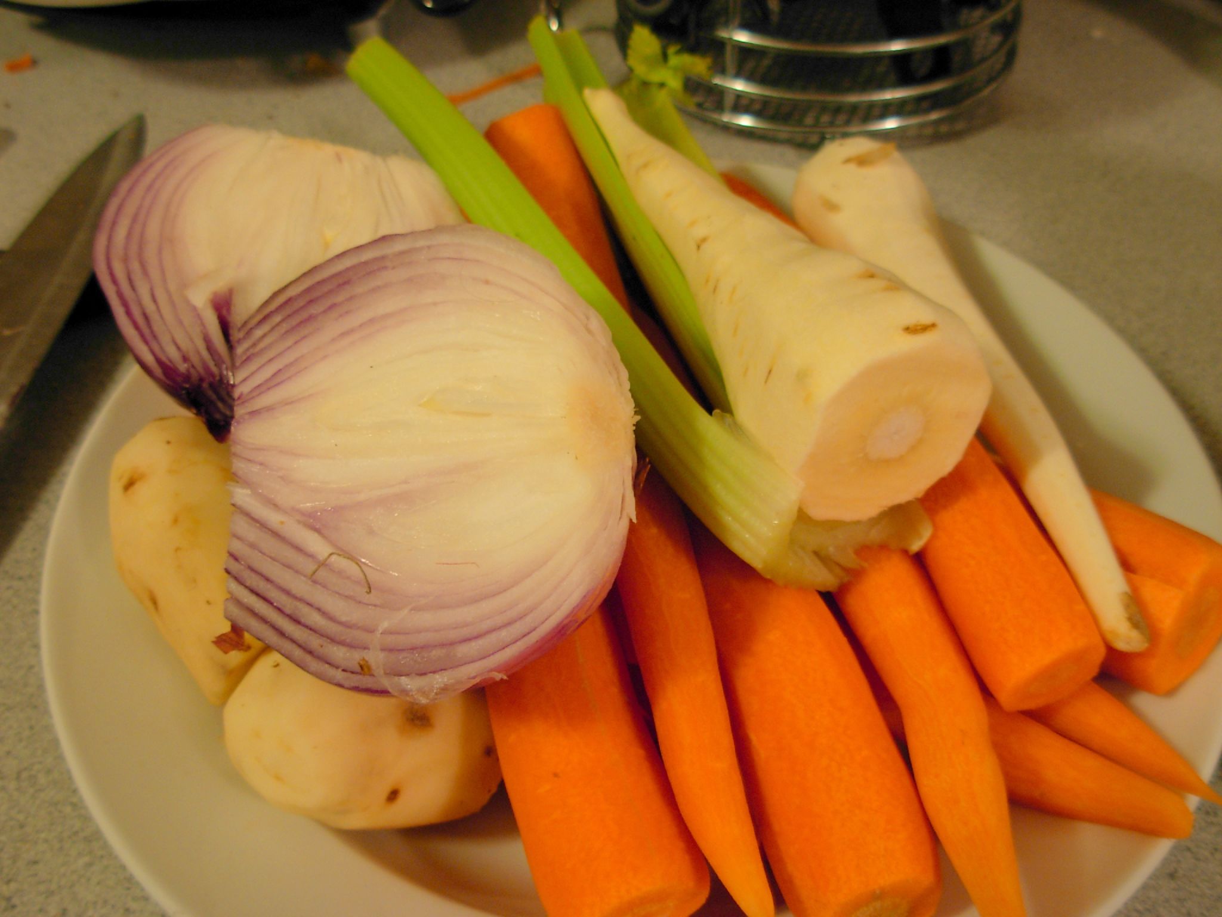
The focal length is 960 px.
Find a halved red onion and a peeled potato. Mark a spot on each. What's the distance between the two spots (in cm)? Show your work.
Halved red onion: pixel (424, 464), depth ≈ 15.1 cm
Peeled potato: pixel (179, 544), depth ≈ 19.8 cm
Gap in the image plane ≈ 6.2 cm
Depth gap = 19.8 - 15.1 = 4.7 cm
Total distance = sqrt(gap in the image plane^2 + depth gap^2) = sqrt(6.2^2 + 4.7^2) = 7.8 cm
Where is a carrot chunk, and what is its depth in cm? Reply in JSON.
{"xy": [1007, 587], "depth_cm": 18.7}
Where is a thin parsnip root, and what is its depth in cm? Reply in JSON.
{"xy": [1013, 416], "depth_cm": 20.7}
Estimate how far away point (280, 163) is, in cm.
21.0
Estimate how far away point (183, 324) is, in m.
0.197
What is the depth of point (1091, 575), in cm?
18.8
